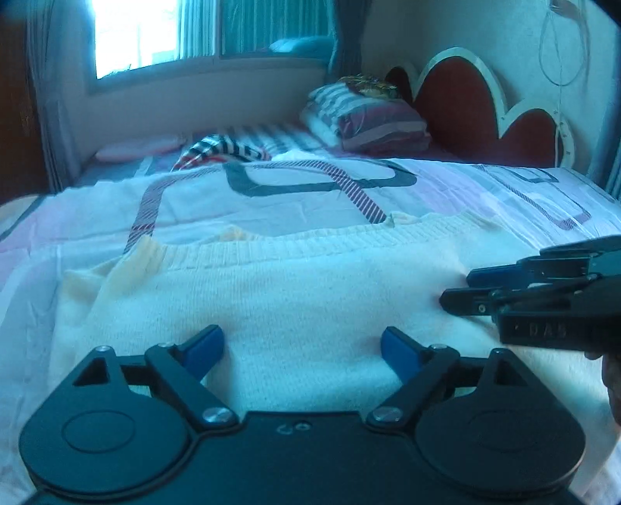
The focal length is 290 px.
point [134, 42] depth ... 125.6 cm
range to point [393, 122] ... 121.0 cm
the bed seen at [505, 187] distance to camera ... 40.4 cm
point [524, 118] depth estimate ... 85.2 cm
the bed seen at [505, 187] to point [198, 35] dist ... 194.4 cm
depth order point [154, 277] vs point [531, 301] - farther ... Point [154, 277]
